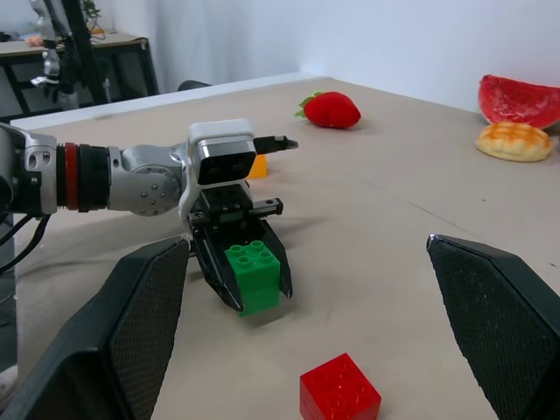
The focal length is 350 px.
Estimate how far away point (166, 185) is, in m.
0.30
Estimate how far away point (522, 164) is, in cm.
46.9
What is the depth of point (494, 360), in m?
0.07
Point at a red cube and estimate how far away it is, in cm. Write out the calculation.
Location: (335, 389)
Edges: (300, 386), (373, 386)
Size in pixels = 373 - 300 = 73 px
True size: about 3.6 cm
Depth = focal length * true size / size in pixels = 350 * 3.6 / 73 = 17.3 cm
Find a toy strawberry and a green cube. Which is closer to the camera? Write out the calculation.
Toy strawberry: pixel (329, 109), depth: about 58.2 cm
Green cube: pixel (255, 266), depth: about 23.3 cm
Compare the depths: 23.3 < 58.2
Answer: green cube
